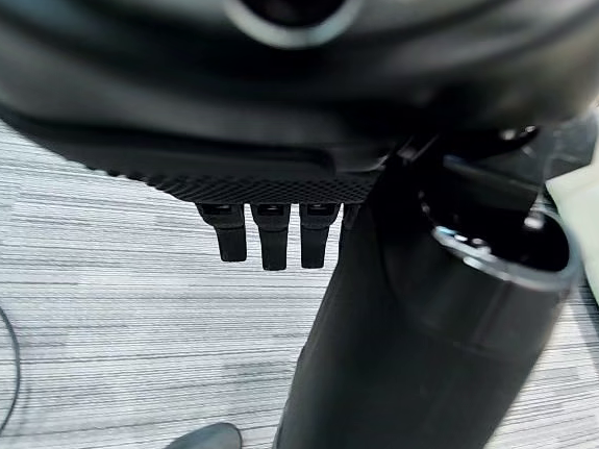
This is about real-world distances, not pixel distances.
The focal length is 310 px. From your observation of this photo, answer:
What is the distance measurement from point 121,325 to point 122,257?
4.90 inches

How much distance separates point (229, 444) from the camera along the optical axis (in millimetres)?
497

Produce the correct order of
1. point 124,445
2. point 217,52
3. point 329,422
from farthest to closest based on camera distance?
point 124,445, point 329,422, point 217,52

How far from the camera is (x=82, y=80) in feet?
0.164

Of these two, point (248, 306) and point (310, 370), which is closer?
point (310, 370)

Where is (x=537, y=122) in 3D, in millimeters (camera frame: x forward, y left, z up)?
(57, -42, 18)

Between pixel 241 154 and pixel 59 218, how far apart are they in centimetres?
69.2

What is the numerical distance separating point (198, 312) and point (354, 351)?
1.866 feet

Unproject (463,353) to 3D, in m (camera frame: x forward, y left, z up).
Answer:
(0.057, -0.030, -0.024)

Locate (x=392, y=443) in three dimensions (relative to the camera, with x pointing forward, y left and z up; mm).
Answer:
(66, -20, -47)

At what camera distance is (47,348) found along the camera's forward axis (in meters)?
0.514

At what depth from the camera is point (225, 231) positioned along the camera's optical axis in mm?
154

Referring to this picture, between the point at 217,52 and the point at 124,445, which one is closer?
the point at 217,52

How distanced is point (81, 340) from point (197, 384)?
20.8 cm

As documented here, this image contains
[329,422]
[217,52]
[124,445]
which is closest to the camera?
[217,52]

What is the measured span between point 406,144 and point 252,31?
3.4 cm

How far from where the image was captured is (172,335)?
0.559m

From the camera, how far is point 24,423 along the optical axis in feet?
1.540

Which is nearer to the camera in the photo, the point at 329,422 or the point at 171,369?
the point at 329,422

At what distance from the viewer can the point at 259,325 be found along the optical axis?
596 millimetres

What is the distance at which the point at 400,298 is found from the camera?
0.061 m

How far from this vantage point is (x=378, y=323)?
2.53 inches
